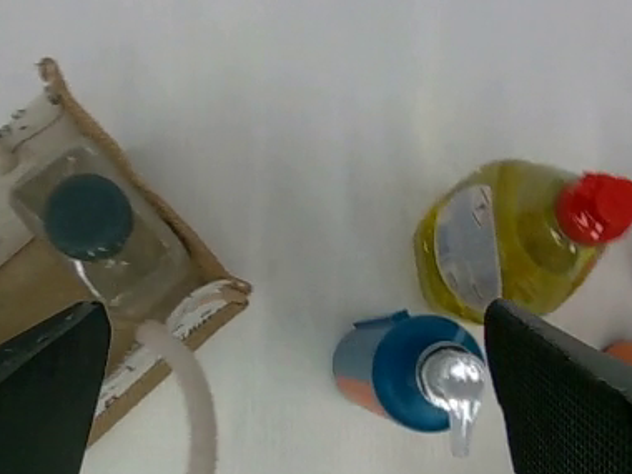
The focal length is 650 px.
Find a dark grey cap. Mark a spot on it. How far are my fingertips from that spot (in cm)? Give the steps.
Where the fingertips would meet: pixel (290, 317), depth ≈ 14.9 cm
Dark grey cap: pixel (90, 217), depth ≈ 26.2 cm
Ahead = object depth - fingertip depth = 26.2 - 14.9 = 11.3 cm
Right of the fingertips ≈ -8.0 cm
Down from the fingertips ≈ -2.6 cm
Total distance = sqrt(ahead^2 + right^2 + down^2) = sqrt(11.3^2 + (-8.0)^2 + (-2.6)^2) = 14.1 cm
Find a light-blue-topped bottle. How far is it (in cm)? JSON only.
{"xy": [411, 370], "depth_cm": 29.3}
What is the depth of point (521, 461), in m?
0.125
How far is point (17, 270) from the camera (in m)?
0.428
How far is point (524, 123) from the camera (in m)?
0.478
